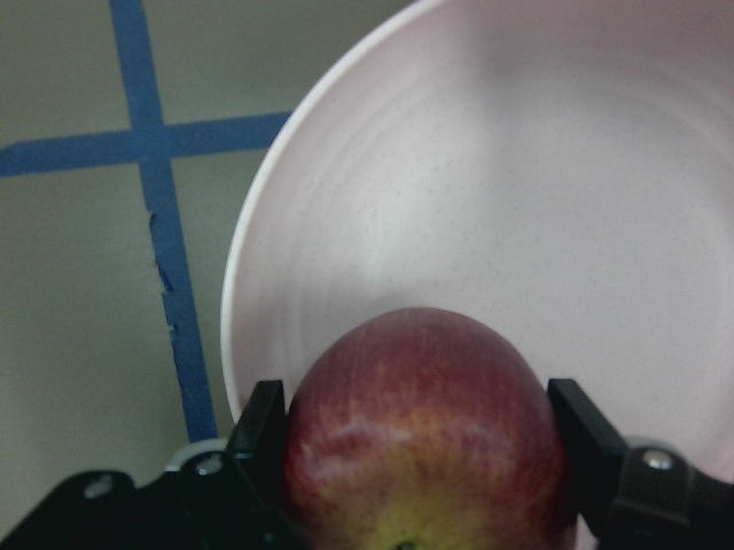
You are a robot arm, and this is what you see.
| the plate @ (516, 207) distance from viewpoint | 6.5 inches |
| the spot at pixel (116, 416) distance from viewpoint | 7.2 inches |
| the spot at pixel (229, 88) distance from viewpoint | 6.3 inches |
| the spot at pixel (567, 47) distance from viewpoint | 5.8 inches |
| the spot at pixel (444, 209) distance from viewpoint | 6.5 inches |
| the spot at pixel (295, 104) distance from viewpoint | 6.4 inches |
